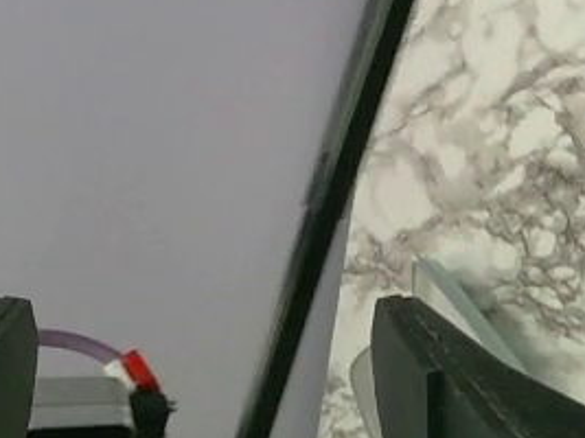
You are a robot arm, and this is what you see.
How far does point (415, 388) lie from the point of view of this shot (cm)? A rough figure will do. 12 centimeters
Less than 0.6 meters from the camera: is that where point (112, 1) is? no
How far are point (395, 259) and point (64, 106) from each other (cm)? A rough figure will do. 36 centimeters
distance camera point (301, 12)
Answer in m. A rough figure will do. 0.99 meters
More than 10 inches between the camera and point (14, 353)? no
